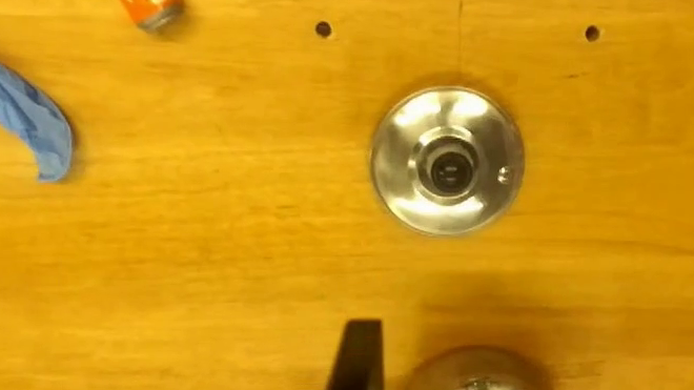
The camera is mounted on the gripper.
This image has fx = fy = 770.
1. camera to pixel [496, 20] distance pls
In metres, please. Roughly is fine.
0.46 m
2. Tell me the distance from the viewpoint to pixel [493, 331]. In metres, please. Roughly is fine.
0.51 m
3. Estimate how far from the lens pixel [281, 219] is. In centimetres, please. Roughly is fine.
50 cm
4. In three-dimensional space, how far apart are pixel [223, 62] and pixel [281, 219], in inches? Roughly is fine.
4 in
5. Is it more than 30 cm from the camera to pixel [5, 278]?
yes
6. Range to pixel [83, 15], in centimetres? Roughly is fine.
48 cm
